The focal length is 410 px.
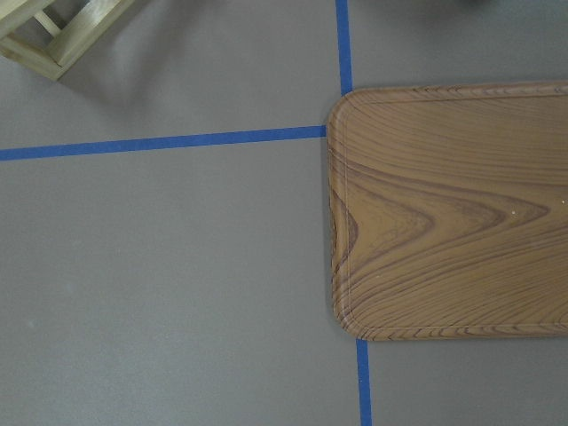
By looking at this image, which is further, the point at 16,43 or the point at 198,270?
the point at 198,270

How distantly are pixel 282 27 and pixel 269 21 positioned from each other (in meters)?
0.012

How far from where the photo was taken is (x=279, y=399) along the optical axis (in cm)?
37.3

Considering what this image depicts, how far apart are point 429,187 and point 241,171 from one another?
0.529ft

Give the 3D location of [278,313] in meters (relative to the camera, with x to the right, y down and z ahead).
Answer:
(-0.006, 0.088, 0.369)

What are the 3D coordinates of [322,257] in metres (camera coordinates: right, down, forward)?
(0.034, 0.037, 0.365)

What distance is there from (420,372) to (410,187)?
6.47 inches

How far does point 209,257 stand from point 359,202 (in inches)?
5.57

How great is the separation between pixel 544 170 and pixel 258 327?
0.278 meters

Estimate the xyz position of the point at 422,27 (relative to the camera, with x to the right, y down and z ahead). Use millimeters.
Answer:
(118, -160, 351)

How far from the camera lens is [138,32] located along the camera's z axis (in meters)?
0.361

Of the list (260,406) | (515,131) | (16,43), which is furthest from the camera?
(260,406)

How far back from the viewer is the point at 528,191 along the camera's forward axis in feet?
1.128

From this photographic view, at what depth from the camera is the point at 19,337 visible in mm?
379

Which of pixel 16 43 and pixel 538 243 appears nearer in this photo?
pixel 16 43

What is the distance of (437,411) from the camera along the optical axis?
367mm

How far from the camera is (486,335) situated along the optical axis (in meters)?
0.352

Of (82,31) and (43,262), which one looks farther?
(43,262)

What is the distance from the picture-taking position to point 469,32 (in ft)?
1.146

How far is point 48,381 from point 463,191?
408 millimetres

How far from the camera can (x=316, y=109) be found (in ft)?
1.177

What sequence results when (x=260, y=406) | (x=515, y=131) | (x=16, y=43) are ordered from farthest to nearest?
(x=260, y=406) → (x=515, y=131) → (x=16, y=43)

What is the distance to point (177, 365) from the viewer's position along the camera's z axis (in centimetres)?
37.5
